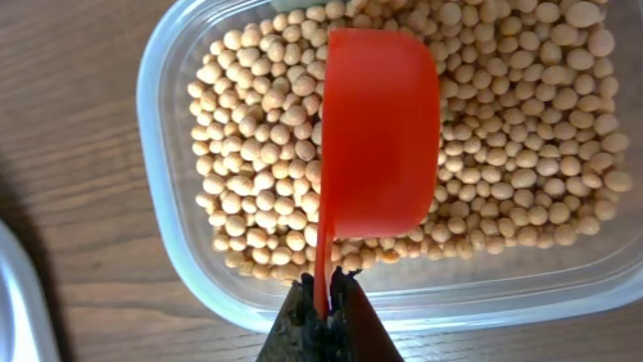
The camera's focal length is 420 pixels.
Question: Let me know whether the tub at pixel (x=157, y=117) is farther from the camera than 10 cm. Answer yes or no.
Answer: yes

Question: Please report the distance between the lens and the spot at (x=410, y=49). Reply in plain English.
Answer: The distance between the lens and the spot at (x=410, y=49) is 11.1 cm.

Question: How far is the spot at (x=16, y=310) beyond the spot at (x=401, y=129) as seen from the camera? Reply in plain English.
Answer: Relative to the camera, the spot at (x=16, y=310) is deeper than the spot at (x=401, y=129) by 11.9 cm.

